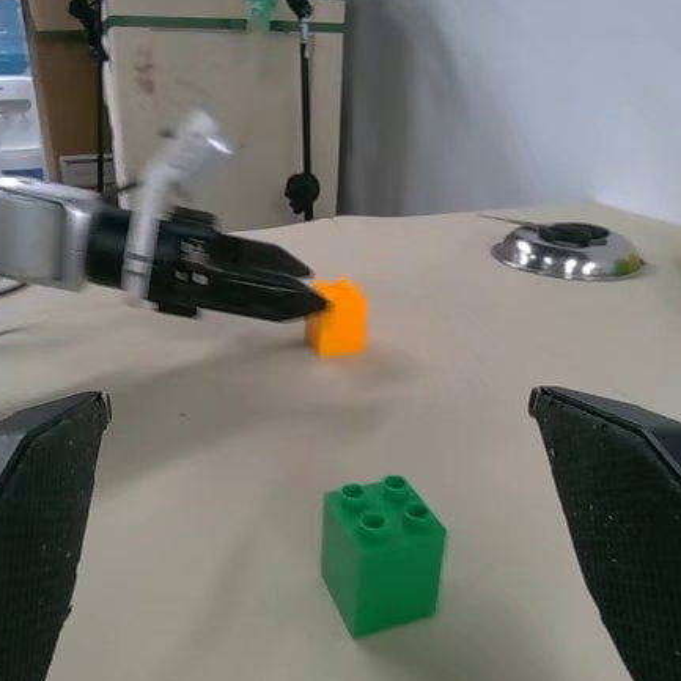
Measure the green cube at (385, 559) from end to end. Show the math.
Actual size ≈ 4.9 cm
Endpoints: (363, 484), (405, 623)
Apparent size = √((405 − 363)² + (623 − 484)²) = 145 px
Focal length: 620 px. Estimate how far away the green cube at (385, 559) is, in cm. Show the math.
Distance = focal length × actual size / apparent size = 620 × 4.9 / 145 = 21.0 cm
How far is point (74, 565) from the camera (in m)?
0.086
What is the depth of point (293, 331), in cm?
43.6
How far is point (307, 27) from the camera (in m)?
1.024
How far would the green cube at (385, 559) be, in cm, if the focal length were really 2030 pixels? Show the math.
Distance = focal length × actual size / apparent size = 2030 × 4.9 / 145 = 68.6 cm
